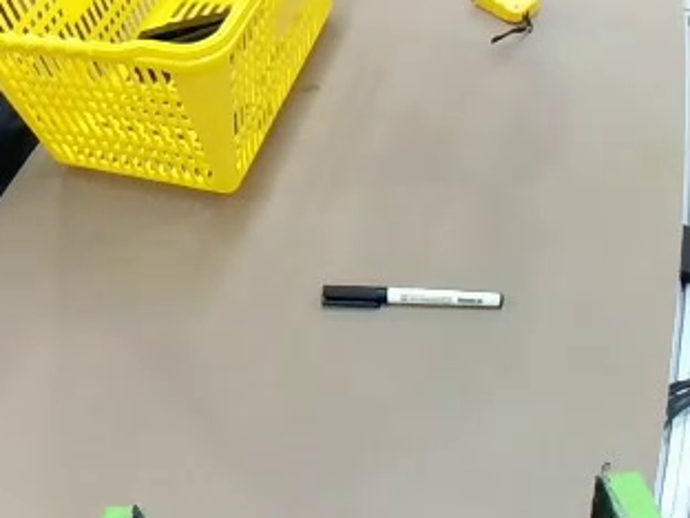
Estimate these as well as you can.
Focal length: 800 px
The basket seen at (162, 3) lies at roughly 841 millimeters from the camera.
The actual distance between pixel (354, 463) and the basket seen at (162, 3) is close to 564 millimeters.
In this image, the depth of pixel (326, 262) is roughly 632 millimeters.
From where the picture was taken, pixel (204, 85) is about 544 millimeters away.
